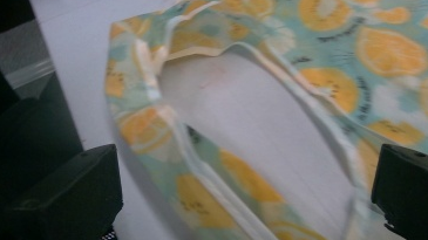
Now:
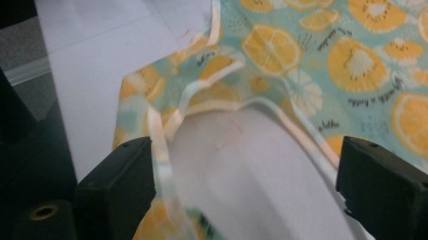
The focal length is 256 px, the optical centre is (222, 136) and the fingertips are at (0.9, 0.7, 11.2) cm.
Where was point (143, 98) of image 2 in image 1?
[131, 34]
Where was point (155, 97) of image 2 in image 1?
[142, 34]
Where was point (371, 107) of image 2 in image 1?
[337, 41]
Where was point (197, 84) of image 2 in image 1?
[179, 18]
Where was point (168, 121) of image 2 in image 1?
[154, 56]
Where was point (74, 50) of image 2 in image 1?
[65, 19]
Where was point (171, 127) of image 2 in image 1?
[158, 60]
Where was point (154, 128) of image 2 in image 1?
[142, 55]
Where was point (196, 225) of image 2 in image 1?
[185, 132]
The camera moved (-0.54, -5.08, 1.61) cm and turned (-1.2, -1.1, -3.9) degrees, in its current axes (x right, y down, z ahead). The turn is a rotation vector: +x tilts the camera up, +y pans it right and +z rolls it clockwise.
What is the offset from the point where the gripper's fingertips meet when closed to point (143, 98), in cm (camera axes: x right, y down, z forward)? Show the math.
In image 1: (131, 34)
Lens distortion: small
Corrected for the turn = (131, 34) rotated by (1.2, 1.1, 3.9) degrees = (143, 23)
Disparity in y = 23 - 98 = -75 px
Pixels from centre = 23 - 136 = -113 px
Depth = (focal length × move down - pixels from centre × move ahead) / disparity = (256 × (-5.08) - (-113) × 1.61) / (-75) = (-1300.48 - (-181.93)) / (-75) = -1118.55 / (-75) = 14.9 cm
Right of the camera = (x - centre x) × depth / focal length = (143 - 222) × 14.9 / 256 = -4.6 cm
Down from the camera = (y - centre y) × depth / focal length = (98 - 136) × 14.9 / 256 = -2.2 cm
From the fingertips = (right, down, depth) - fingertips = (-4.6, -2.2, 14.9) - (0.9, 0.7, 11.2) = (-5.5, -2.9, 3.7) cm
Would closing now pinch that exact spot? no
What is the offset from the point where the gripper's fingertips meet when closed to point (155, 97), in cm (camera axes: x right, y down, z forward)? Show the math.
In image 1: (142, 34)
Lens distortion: small
Corrected for the turn = (142, 34) rotated by (1.2, 1.1, 3.9) degrees = (154, 23)
Disparity in y = 23 - 97 = -74 px
Pixels from centre = 23 - 136 = -113 px
Depth = (focal length × move down - pixels from centre × move ahead) / disparity = (256 × (-5.08) - (-113) × 1.61) / (-74) = (-1300.48 - (-181.93)) / (-74) = -1118.55 / (-74) = 15.1 cm
Right of the camera = (x - centre x) × depth / focal length = (155 - 222) × 15.1 / 256 = -4.0 cm
Down from the camera = (y - centre y) × depth / focal length = (97 - 136) × 15.1 / 256 = -2.3 cm
From the fingertips = (right, down, depth) - fingertips = (-4.0, -2.3, 15.1) - (0.9, 0.7, 11.2) = (-4.9, -3.0, 3.9) cm
Would closing now pinch that exact spot? no
